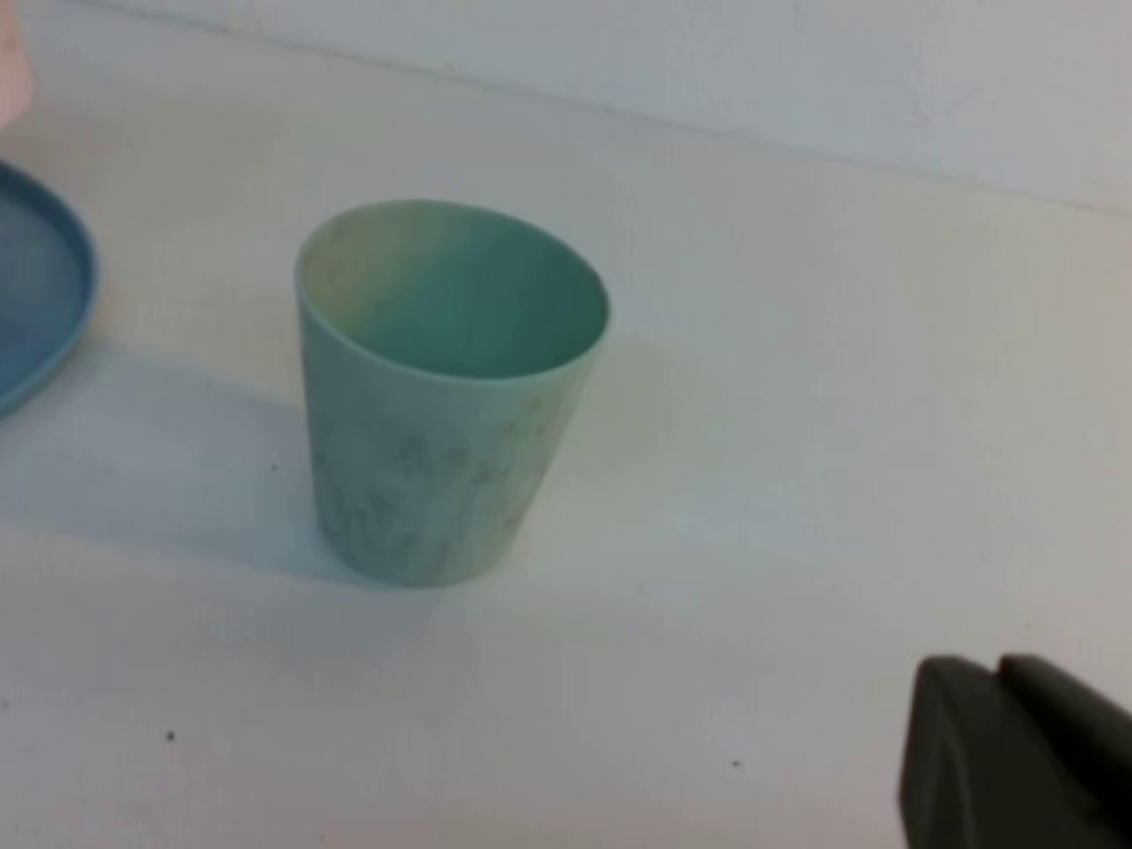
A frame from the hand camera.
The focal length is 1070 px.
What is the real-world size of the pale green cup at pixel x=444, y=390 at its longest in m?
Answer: around 0.106 m
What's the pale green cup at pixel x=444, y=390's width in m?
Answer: around 0.070 m
